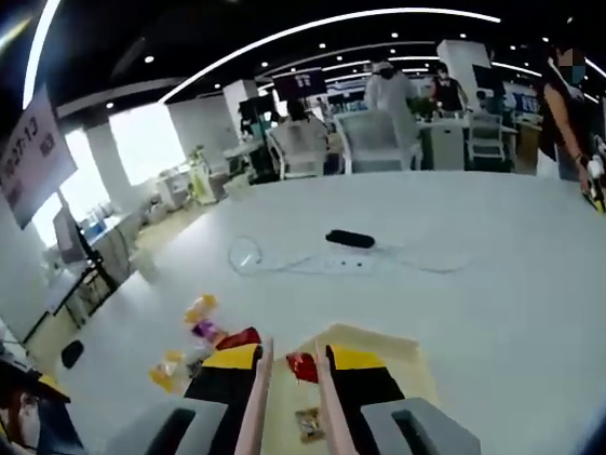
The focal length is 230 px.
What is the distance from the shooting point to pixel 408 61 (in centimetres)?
415.1

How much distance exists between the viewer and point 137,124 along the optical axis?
11.969ft

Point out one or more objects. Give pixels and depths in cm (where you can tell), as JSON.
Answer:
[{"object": "container", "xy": [388, 350], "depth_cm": 25.0}, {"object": "white cable", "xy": [278, 268]}, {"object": "red snack", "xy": [301, 366], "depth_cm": 11.4}]

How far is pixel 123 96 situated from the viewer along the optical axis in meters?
3.058

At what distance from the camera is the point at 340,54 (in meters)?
4.730

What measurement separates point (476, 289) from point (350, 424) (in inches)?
14.94

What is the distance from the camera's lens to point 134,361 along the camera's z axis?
30.6cm

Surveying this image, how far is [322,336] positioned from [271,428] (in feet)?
0.469

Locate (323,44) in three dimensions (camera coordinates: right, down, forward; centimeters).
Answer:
(51.1, -419.4, 400.9)

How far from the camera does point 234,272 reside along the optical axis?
0.513 m

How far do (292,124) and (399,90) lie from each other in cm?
97.4

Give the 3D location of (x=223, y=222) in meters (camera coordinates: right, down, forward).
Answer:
(-0.297, -0.022, 0.820)

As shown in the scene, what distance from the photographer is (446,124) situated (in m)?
1.993

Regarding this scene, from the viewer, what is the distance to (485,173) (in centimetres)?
69.5

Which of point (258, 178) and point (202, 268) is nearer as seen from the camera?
point (202, 268)

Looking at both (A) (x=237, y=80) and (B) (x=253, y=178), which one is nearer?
(B) (x=253, y=178)

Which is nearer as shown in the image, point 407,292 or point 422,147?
point 407,292

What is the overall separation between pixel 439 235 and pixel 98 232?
2.573m
